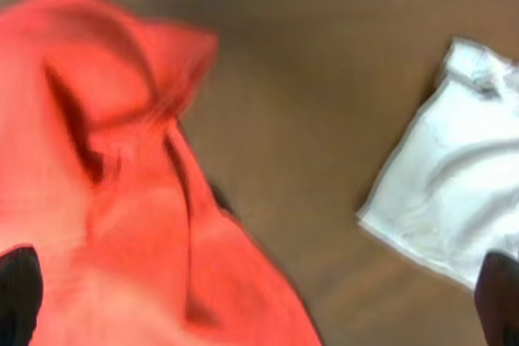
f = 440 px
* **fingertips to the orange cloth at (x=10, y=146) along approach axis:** 118 millimetres.
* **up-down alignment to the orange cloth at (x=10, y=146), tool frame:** 28 millimetres down.
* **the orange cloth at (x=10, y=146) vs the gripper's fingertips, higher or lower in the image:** Higher.
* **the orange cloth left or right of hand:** Left.
